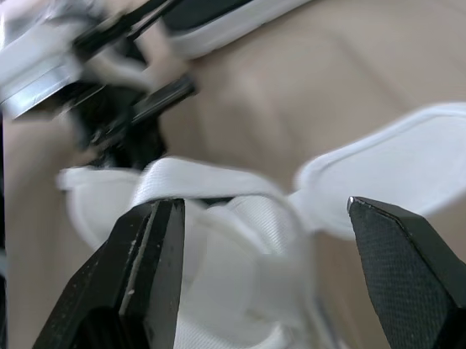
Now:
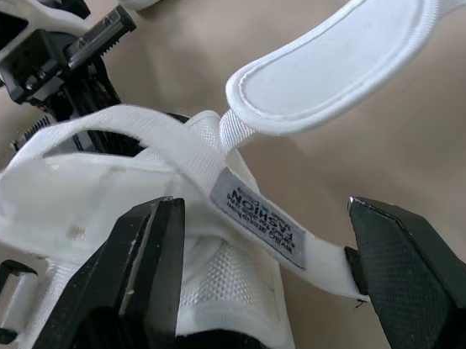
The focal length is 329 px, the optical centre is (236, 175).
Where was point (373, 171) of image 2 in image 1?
hidden
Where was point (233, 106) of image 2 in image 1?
[311, 197]
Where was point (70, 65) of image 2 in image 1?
[133, 121]
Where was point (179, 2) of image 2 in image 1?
[228, 55]
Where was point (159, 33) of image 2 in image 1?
[207, 82]
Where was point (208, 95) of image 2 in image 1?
[257, 155]
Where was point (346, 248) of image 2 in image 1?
hidden
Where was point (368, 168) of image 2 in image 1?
hidden
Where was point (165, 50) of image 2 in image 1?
[213, 101]
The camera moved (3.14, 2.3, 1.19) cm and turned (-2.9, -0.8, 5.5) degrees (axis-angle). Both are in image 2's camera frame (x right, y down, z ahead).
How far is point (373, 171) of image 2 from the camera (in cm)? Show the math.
Match in image 1: hidden, so can't triangulate
Estimated depth ≈ 13.3 cm
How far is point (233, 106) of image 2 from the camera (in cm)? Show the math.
Match in image 1: (311, 197)
Lens distortion: small
With the camera's turn undone = (311, 197) rotated by (2.9, 0.8, -5.5) degrees = (317, 173)
Disparity in x = 317 - 233 = 84 px
Pixels from centre = 317 - 236 = 81 px
Depth = (focal length · move right - pixels from centre · move ahead) / disparity = (329 · 3.14 - 81 · 1.19) / 84 = (1033.06 - 96.39) / 84 = 936.67 / 84 = 11.2 cm
